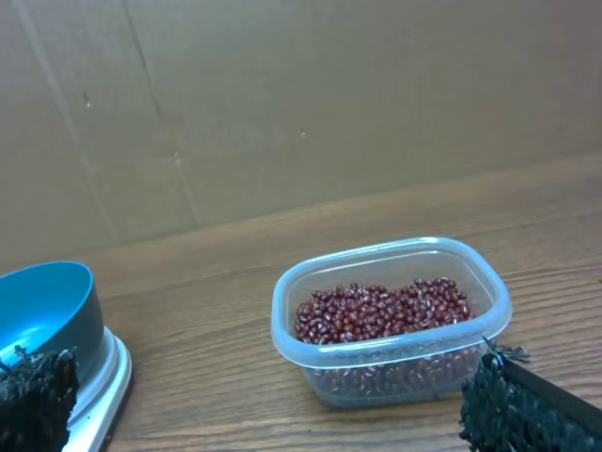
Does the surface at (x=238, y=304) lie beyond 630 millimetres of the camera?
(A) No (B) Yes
(A)
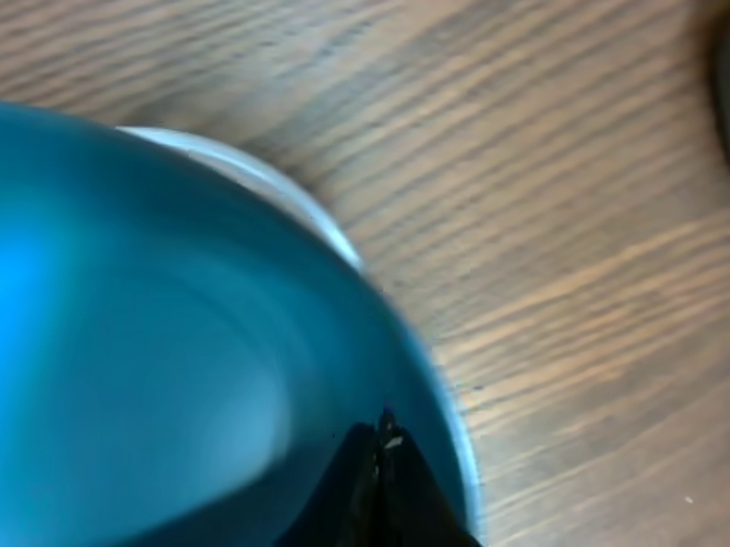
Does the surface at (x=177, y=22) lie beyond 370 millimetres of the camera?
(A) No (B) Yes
(A)
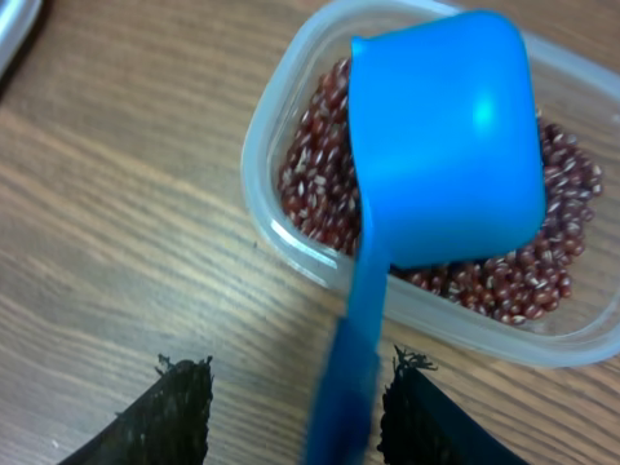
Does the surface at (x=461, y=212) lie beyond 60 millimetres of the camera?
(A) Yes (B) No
(A)
